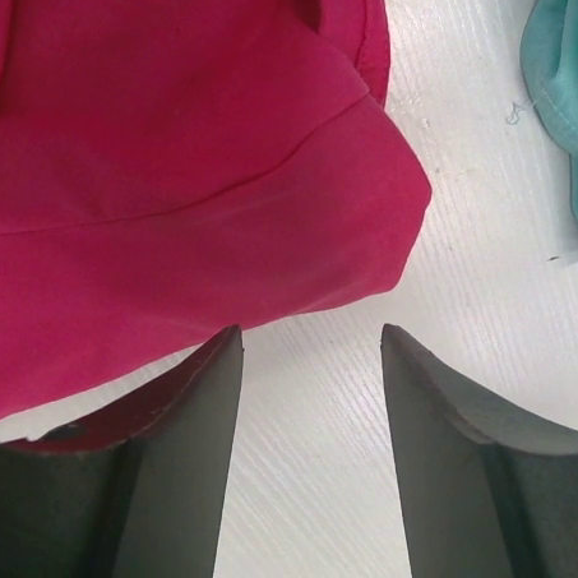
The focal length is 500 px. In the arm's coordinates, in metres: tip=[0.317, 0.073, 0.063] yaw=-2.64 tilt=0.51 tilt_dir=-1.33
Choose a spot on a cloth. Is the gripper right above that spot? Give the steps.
Cloth: at (158, 157)
Spot straight below the gripper: (301, 295)
Gap right in the image ~ -0.043 m
Gap up in the image ~ 0.047 m
Image right, in the arm's axes = (cos(yaw), sin(yaw)) = (cos(-2.64), sin(-2.64)) = (-0.877, -0.481)
Image up, in the arm's axes = (-sin(yaw), cos(yaw)) = (0.481, -0.877)
Move = gap right * image right + gap up * image up = -0.043 * (-0.877, -0.481) + 0.047 * (0.481, -0.877) = (0.060, -0.021) m
Target = tip + move = (0.317, 0.073) + (0.060, -0.021) = (0.377, 0.052) m
Length of the move = sqrt(0.060**2 + (-0.021)**2) = 0.064 m
Lined up (within 0.02 m)? 0.064 >= 0.02, so no
